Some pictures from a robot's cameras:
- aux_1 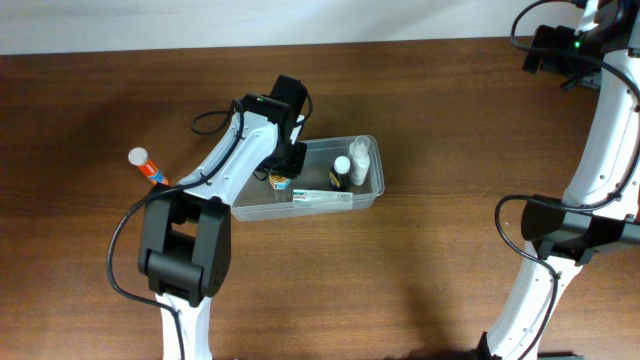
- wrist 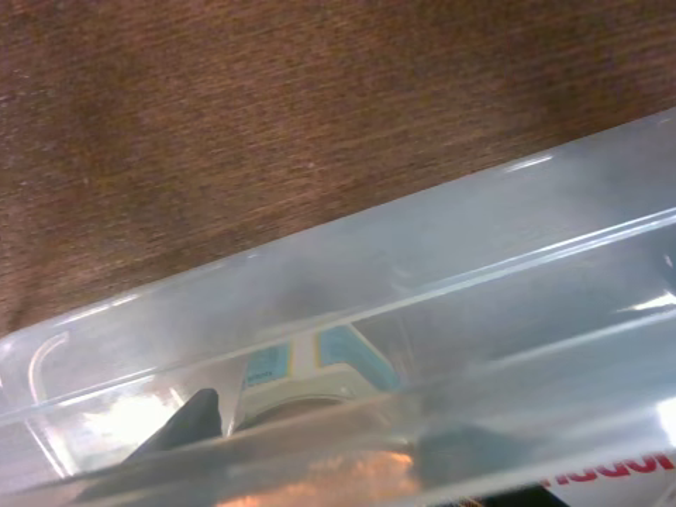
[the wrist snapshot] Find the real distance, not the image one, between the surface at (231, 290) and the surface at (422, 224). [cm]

5.9

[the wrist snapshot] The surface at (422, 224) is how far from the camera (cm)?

12.7

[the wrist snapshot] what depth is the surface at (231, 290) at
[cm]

13.7

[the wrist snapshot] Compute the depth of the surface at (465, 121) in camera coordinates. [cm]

12.2

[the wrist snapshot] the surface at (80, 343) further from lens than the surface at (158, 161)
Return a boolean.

true

